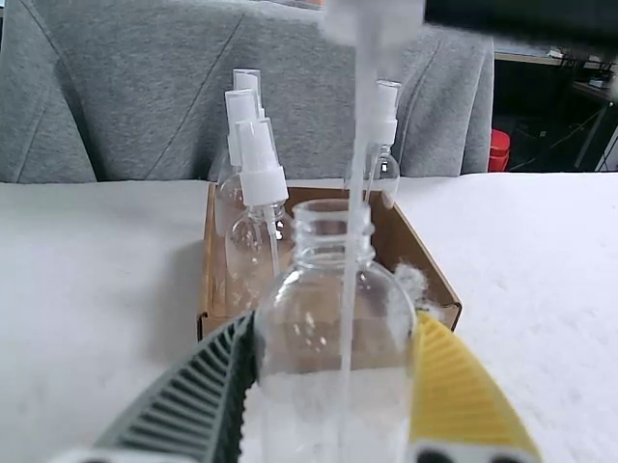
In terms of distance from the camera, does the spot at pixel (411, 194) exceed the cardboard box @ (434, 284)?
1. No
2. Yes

2.

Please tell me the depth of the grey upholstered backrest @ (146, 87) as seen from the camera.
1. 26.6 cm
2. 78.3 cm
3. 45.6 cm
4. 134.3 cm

3.

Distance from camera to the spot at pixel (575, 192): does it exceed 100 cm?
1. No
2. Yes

1.

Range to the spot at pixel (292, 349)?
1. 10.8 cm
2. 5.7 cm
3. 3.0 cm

1.

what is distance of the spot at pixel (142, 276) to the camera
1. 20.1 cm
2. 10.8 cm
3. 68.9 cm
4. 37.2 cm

4.

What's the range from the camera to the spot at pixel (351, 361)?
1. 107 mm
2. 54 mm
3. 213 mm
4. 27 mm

1.

